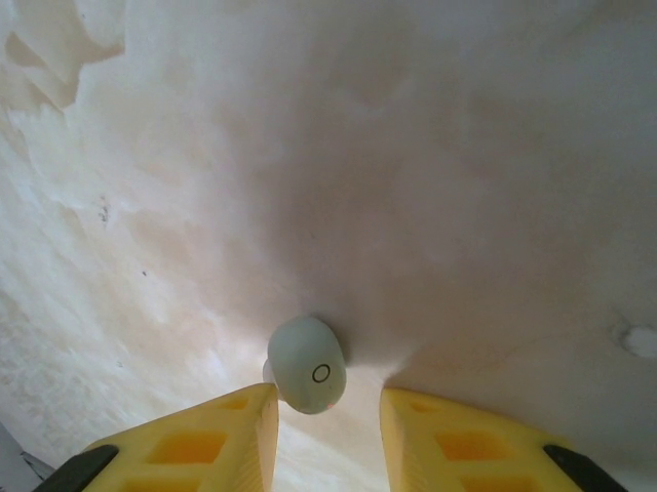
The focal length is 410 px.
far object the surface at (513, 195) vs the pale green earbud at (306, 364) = The pale green earbud at (306, 364).
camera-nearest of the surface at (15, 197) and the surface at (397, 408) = The surface at (397, 408).
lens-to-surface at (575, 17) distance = 4.3 cm.
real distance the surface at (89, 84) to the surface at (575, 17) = 9.4 cm.
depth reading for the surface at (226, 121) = 7.5 cm.
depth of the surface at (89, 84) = 9.0 cm.
